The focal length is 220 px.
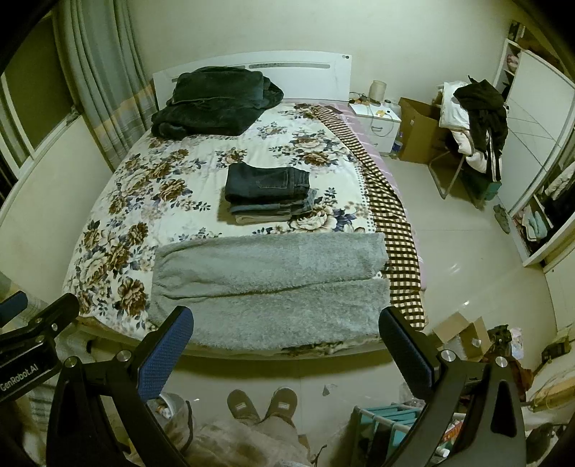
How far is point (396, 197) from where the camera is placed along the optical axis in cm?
96.1

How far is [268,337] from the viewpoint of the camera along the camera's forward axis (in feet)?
2.087

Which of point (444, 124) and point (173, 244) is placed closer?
point (173, 244)

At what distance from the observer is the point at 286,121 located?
1.385m

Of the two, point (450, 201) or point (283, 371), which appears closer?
point (283, 371)

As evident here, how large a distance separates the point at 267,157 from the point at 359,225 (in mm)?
609

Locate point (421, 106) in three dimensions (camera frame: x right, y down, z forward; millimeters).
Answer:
(1482, -1501, 1727)

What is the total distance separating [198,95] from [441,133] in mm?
2169

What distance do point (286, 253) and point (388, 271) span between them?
1.258 feet

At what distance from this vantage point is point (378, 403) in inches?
36.35

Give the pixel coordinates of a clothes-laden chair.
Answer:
[474,132]

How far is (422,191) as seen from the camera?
181.3 cm

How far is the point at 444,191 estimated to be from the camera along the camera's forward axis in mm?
1789

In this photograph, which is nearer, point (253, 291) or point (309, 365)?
point (253, 291)

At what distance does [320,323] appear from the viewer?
658mm

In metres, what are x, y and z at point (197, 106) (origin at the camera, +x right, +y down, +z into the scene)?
(-0.608, -0.972, 1.261)

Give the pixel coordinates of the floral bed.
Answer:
(143, 194)

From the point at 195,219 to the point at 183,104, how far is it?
105.9cm

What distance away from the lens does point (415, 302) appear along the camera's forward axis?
0.693 meters
